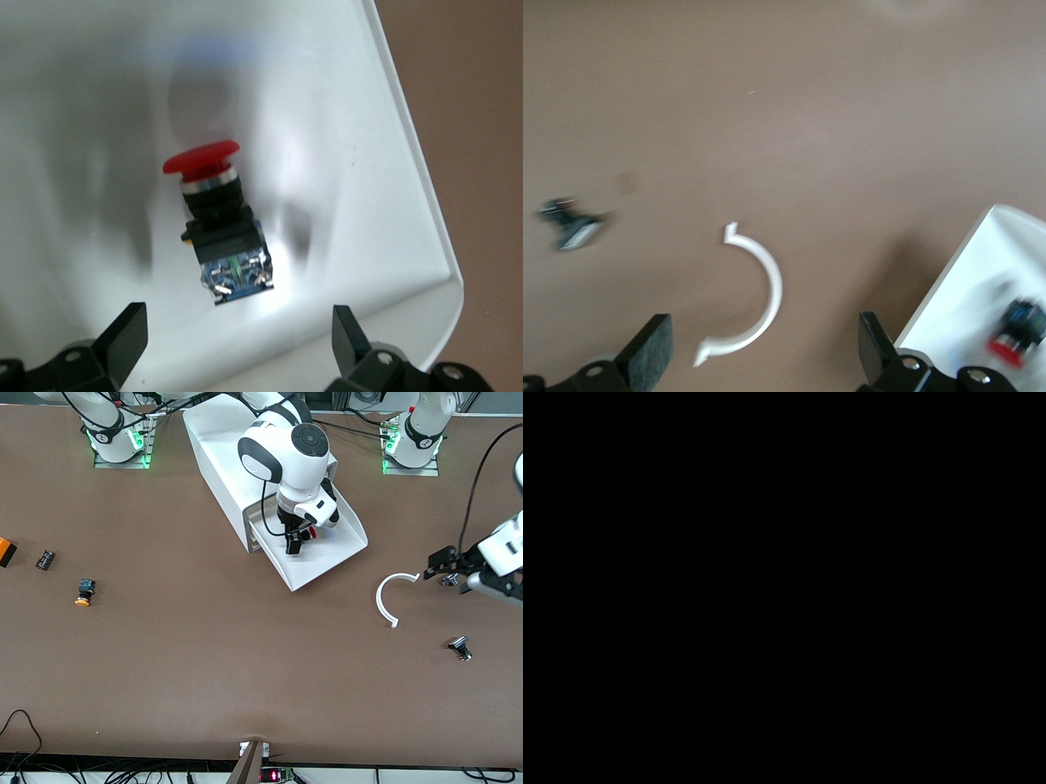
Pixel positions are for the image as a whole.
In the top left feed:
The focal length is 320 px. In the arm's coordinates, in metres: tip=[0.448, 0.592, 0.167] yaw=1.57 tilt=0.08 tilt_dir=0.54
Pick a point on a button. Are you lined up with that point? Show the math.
Button: at (219, 221)
Going straight down, the gripper lands at: (242, 285)
Error right in the picture ≈ -0.010 m
Error up in the picture ≈ 0.050 m
Picture right, in the arm's axes = (cos(yaw), sin(yaw)) = (cos(1.57), sin(1.57)) = (0.001, 1.000)
Picture up, in the arm's axes = (-sin(yaw), cos(yaw)) = (-1.000, 0.001)
Move = error right * picture right + error up * picture up = -0.010 * (0.001, 1.000) + 0.050 * (-1.000, 0.001) = (-0.050, -0.010) m
Target = tip + move = (0.448, 0.592) + (-0.050, -0.010) = (0.398, 0.582) m
Length of the move = sqrt((-0.050)^2 + (-0.010)^2) = 0.051 m
Lined up (within 0.02 m)? 0.051 >= 0.02, so no
